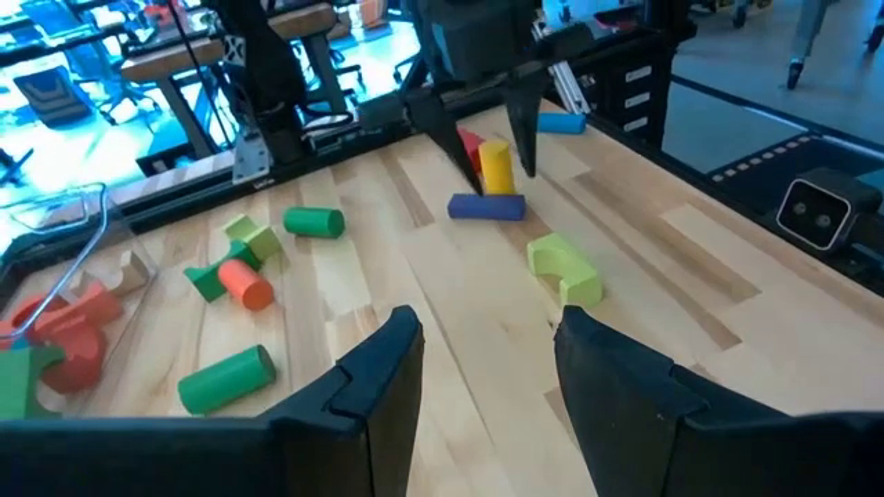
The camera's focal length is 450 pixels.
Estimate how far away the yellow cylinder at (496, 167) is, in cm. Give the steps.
Physical span ≈ 5.3 cm
Opposite edges: (492, 141), (500, 193)
Apparent span = √((500 − 492)² + (193 − 141)²) = 53 px
Distance from the camera = focal length × physical span / apparent span = 450 × 5.3 / 53 = 45.0 cm
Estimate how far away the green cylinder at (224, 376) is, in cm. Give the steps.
Physical span ≈ 3.1 cm
Opposite edges: (218, 361), (235, 399)
Apparent span = √((235 − 218)² + (399 − 361)²) = 42 px
Distance from the camera = focal length × physical span / apparent span = 450 × 3.1 / 42 = 33.2 cm
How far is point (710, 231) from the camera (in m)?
0.371
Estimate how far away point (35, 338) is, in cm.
40.1
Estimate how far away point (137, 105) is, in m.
3.655
